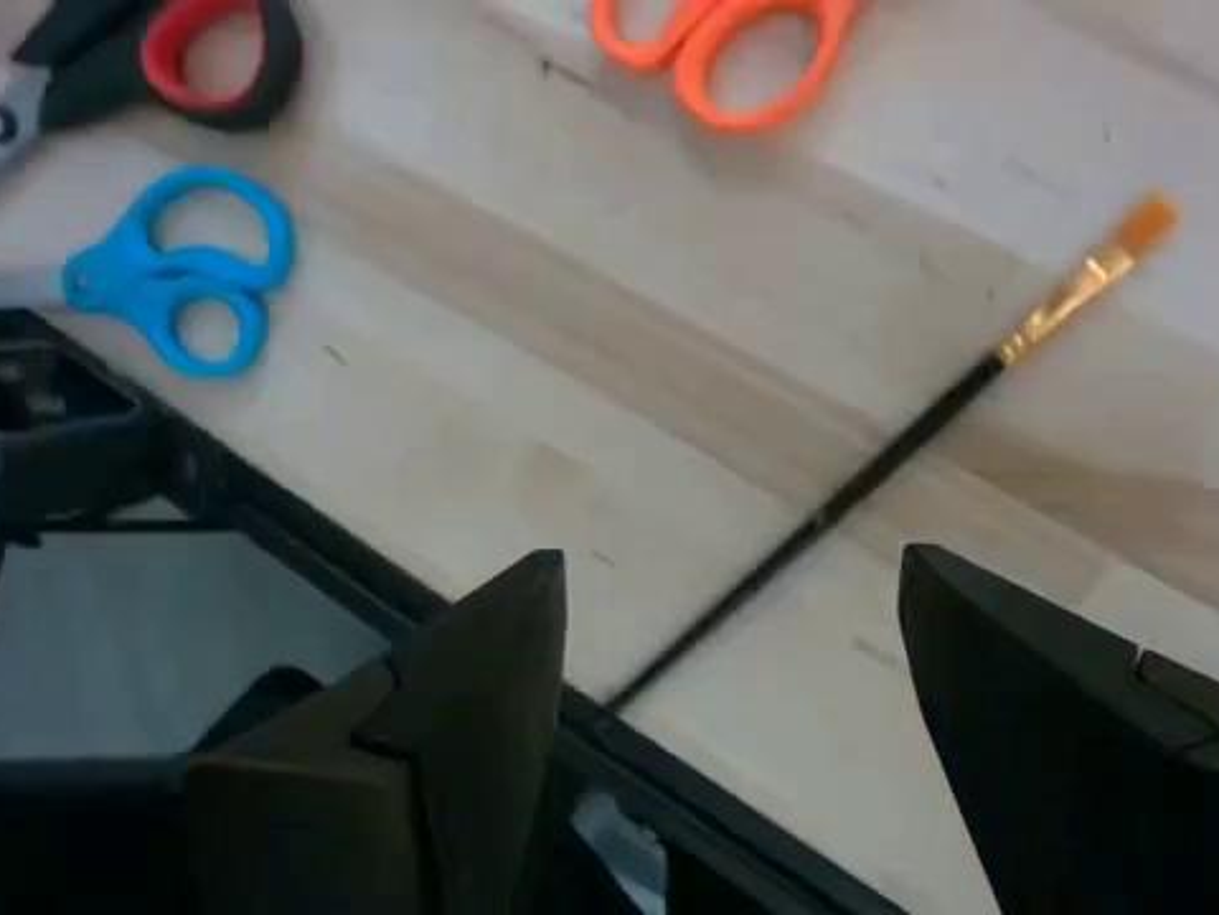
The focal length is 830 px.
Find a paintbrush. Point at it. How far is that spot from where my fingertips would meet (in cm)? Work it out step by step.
Where the fingertips would meet: pixel (750, 589), depth ~ 10.9 cm
Paintbrush: pixel (879, 471), depth ~ 18.9 cm
Ahead = object depth - fingertip depth = 18.9 - 10.9 = 8.0 cm
Right of the fingertips ~ 3.7 cm
Down from the fingertips ~ -1.3 cm
Total distance = sqrt(ahead**2 + right**2 + down**2) = sqrt(8.0**2 + 3.7**2 + (-1.3)**2) = 8.9 cm
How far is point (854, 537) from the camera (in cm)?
19.4
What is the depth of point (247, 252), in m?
0.232
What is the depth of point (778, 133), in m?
0.184
